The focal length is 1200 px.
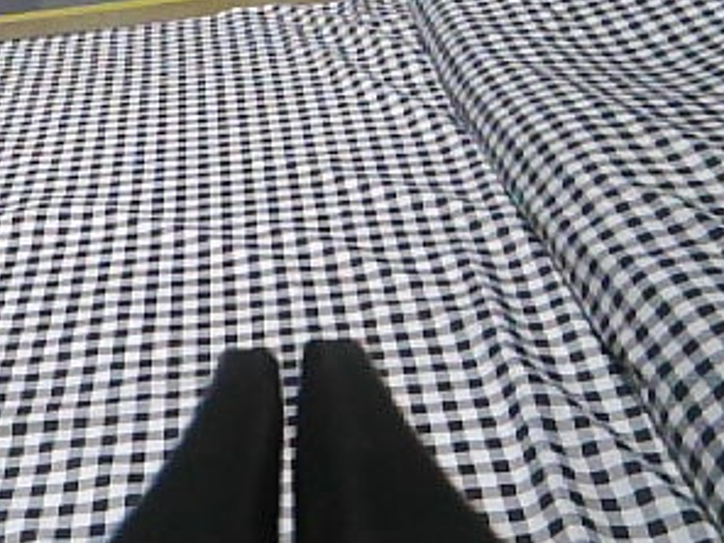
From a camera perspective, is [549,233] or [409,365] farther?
[549,233]

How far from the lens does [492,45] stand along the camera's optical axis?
117.8 centimetres

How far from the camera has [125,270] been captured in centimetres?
99.7

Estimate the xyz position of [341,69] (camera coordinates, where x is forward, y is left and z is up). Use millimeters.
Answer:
(1297, 22, 217)

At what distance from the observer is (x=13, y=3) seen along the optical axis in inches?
121.72

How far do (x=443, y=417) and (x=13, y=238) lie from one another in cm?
44.5

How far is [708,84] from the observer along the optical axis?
1.05 metres

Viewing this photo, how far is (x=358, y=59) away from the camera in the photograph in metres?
1.31

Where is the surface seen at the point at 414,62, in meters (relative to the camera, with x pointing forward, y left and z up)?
(1.287, -0.057, 0.223)

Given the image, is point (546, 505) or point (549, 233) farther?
point (549, 233)

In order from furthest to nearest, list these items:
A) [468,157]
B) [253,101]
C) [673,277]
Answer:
[253,101], [468,157], [673,277]

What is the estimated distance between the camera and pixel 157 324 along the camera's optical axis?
36.72 inches

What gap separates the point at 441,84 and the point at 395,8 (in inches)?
8.89

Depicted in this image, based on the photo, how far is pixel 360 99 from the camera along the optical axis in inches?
48.50

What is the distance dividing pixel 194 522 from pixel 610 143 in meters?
0.91

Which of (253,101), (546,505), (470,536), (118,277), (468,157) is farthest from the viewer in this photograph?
(253,101)

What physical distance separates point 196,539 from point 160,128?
115.9 cm

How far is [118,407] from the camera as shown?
85.2 centimetres

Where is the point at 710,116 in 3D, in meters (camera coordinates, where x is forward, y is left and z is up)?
(0.994, -0.280, 0.126)

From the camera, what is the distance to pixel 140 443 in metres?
0.82

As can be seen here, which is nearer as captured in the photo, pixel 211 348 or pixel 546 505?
pixel 546 505

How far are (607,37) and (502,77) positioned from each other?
120 mm

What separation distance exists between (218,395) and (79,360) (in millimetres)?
820
